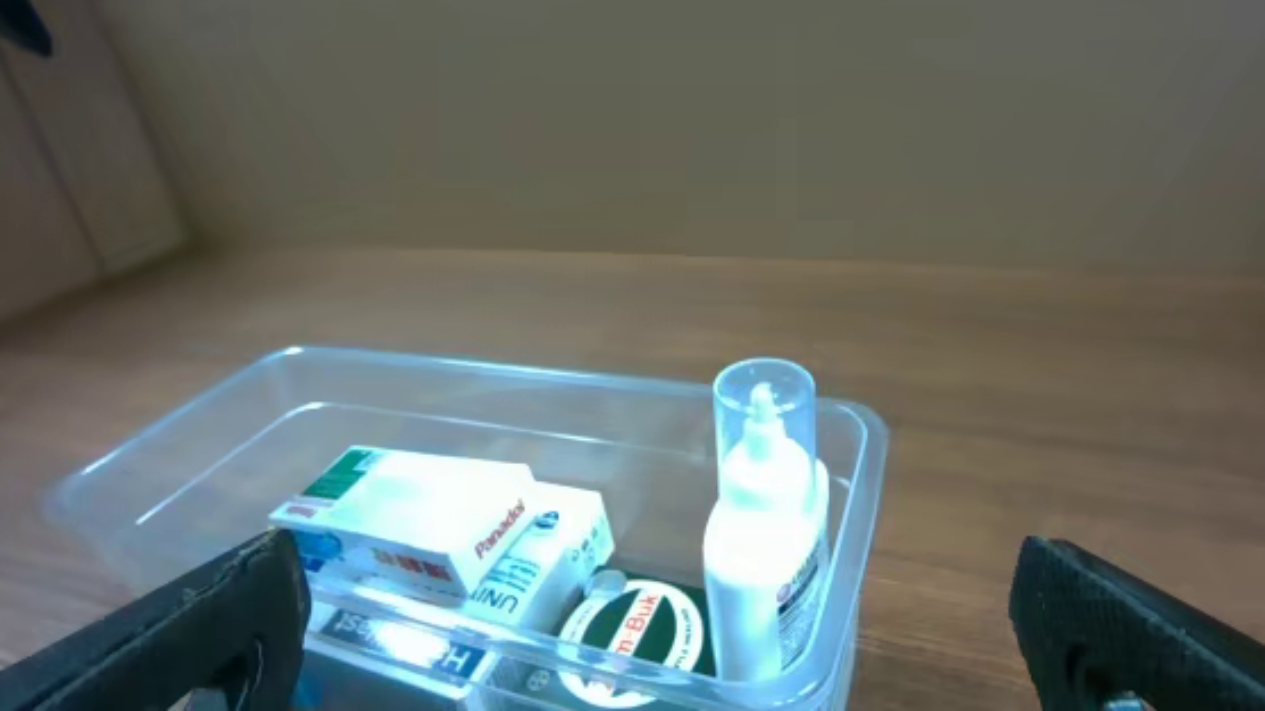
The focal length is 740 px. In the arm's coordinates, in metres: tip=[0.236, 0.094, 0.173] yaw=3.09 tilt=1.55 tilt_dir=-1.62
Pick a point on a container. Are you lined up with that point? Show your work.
Container: pixel (173, 498)
Where the gripper would land, going straight down: below the image
Gap right in the image: about -0.250 m
Gap up in the image: about 0.191 m
Image right, in the arm's axes = (cos(yaw), sin(yaw)) = (cos(3.09), sin(3.09)) = (-0.999, 0.052)
Image up, in the arm's axes = (-sin(yaw), cos(yaw)) = (-0.052, -0.999)
Move = gap right * image right + gap up * image up = -0.250 * (-0.999, 0.052) + 0.191 * (-0.052, -0.999) = (0.240, -0.204) m
Target = tip + move = (0.236, 0.094) + (0.240, -0.204) = (0.476, -0.110) m
Distance to move = sqrt(0.240^2 + (-0.204)^2) = 0.315 m
Lined up (within 0.02 m)? 0.315 >= 0.02, so no
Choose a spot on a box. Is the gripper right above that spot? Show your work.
Box: pixel (409, 516)
Where the gripper would land, going straight down: below the image
Gap right in the image: about -0.130 m
Gap up in the image: about 0.167 m
Image right, in the arm's axes = (cos(yaw), sin(yaw)) = (cos(3.09), sin(3.09)) = (-0.999, 0.052)
Image up, in the arm's axes = (-sin(yaw), cos(yaw)) = (-0.052, -0.999)
Move = gap right * image right + gap up * image up = -0.130 * (-0.999, 0.052) + 0.167 * (-0.052, -0.999) = (0.121, -0.174) m
Target = tip + move = (0.236, 0.094) + (0.121, -0.174) = (0.357, -0.080) m
Distance to move = sqrt(0.121^2 + (-0.174)^2) = 0.212 m
Lined up (within 0.02 m)? 0.212 >= 0.02, so no
